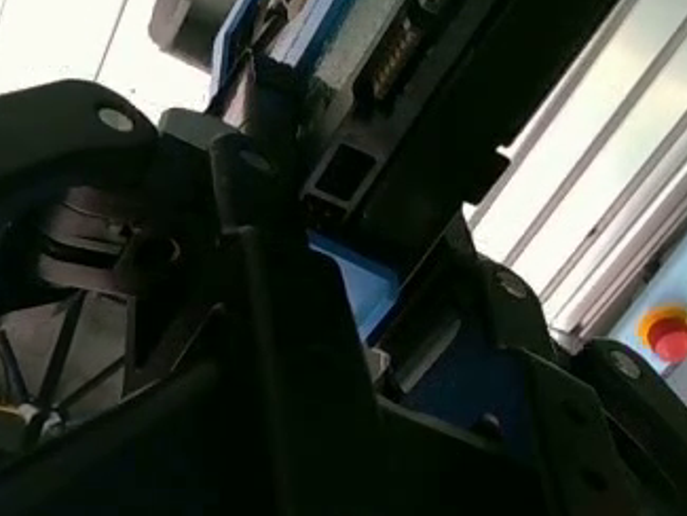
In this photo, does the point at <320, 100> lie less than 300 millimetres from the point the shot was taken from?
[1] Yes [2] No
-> 1
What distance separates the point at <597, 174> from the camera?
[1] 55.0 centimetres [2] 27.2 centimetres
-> 1
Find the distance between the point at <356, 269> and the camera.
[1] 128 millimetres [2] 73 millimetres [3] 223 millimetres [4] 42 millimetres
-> 1
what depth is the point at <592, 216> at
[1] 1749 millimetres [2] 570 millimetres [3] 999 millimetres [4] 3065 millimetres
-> 2
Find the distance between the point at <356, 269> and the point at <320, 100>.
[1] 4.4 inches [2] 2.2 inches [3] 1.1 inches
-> 3
